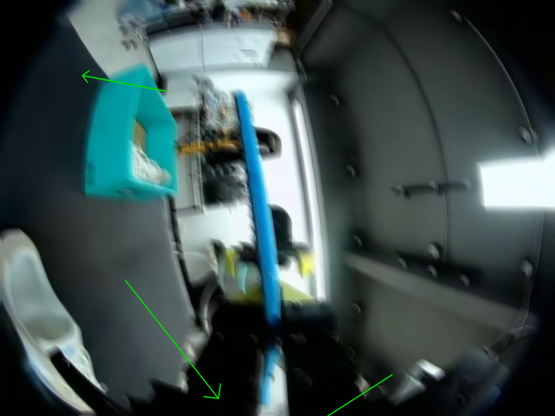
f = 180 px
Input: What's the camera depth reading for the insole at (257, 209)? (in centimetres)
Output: Approximately 6 centimetres.
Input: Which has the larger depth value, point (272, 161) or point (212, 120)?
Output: I'd go with point (272, 161).
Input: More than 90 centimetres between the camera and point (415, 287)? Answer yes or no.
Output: Yes
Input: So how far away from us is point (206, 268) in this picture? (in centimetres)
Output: 309 centimetres from the camera.
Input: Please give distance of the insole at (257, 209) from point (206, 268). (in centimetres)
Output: roughly 345 centimetres
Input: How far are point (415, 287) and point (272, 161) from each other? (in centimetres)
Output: Best guess: 306 centimetres.
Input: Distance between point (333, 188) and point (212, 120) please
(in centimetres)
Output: Roughly 252 centimetres.
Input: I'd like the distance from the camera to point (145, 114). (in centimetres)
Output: I'd say 44 centimetres.
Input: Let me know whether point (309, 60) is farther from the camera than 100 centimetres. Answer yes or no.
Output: Yes
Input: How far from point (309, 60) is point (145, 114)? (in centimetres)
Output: Straight line: 364 centimetres.
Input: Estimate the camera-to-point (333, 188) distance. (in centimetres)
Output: Roughly 326 centimetres from the viewpoint.
